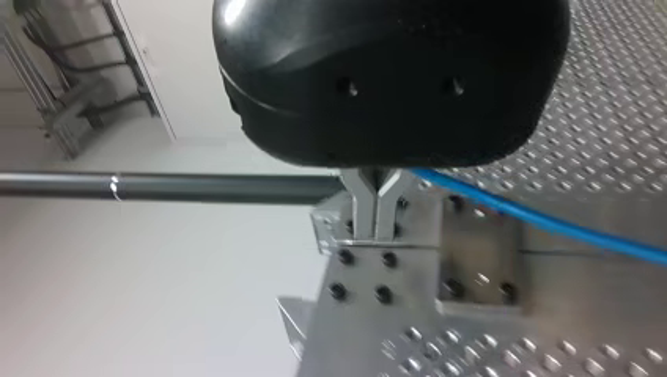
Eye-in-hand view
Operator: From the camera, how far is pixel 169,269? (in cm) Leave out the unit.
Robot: 135.6
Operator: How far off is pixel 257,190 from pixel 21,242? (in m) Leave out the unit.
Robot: 1.447
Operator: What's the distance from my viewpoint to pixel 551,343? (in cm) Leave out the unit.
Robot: 25.8
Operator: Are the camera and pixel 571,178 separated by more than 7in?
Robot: Yes
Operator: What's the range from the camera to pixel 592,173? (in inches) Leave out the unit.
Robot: 14.2
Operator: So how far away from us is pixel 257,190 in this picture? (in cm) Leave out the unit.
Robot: 46.1
